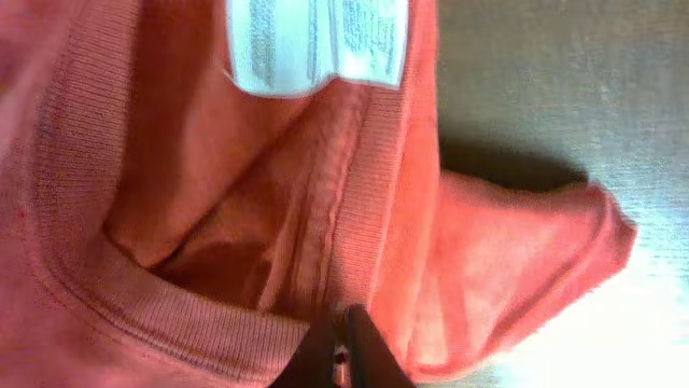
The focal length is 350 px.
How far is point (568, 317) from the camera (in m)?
0.153
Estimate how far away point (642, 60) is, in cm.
11.9
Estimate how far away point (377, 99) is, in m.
0.115
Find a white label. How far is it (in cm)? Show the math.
Pixel: (318, 43)
Endpoints: (230, 48), (405, 48)
Span in the image = 405 - 230 = 175 px
True span: about 5.9 cm
Distance = focal length * true span / span in the image = 350 * 5.9 / 175 = 11.8 cm
